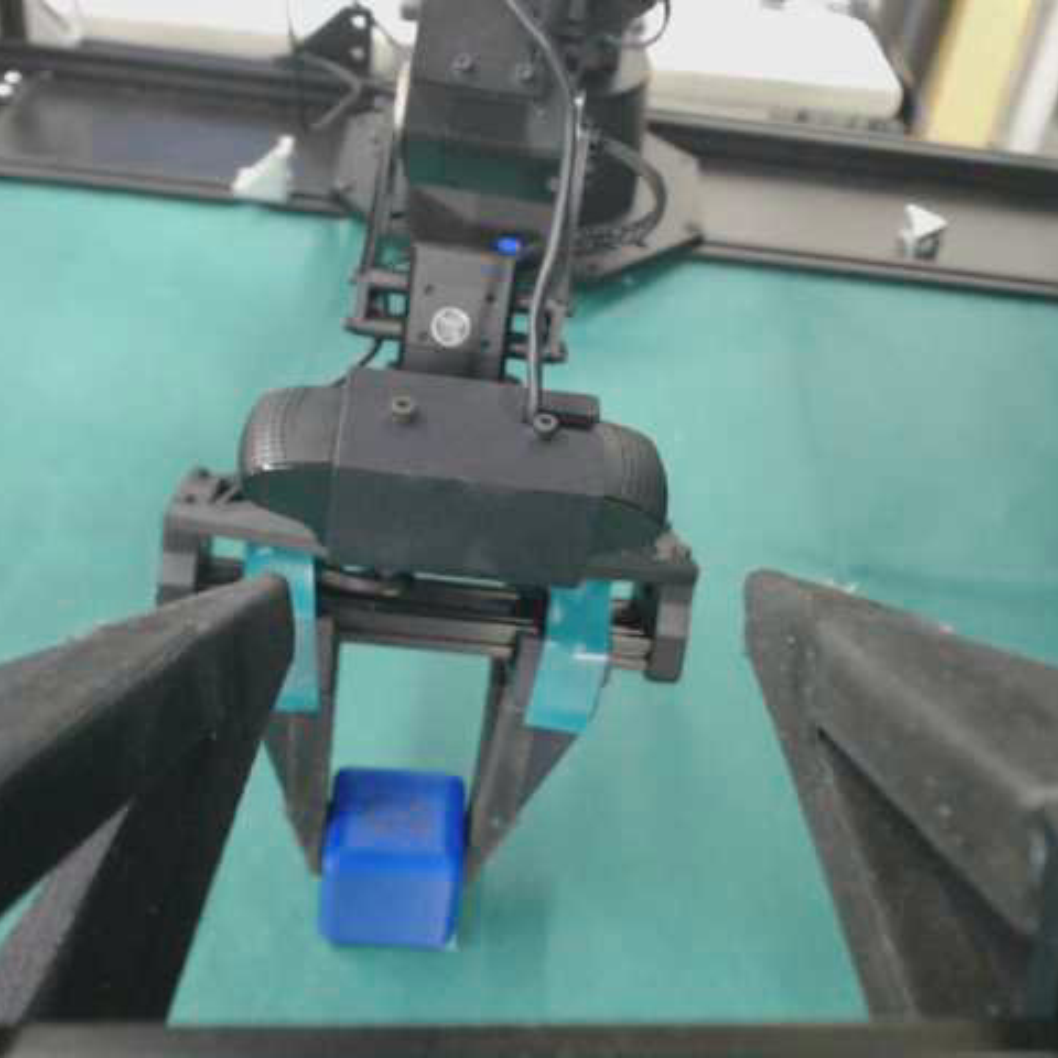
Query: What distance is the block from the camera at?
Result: 413 mm
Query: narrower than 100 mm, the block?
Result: yes
